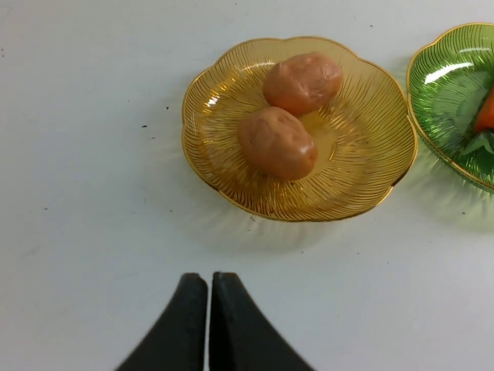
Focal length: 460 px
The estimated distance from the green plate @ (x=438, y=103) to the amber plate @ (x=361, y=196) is 17.4 centimetres.
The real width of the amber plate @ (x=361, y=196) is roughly 24.0 centimetres.
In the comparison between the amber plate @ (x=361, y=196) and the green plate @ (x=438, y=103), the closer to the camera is the amber plate.
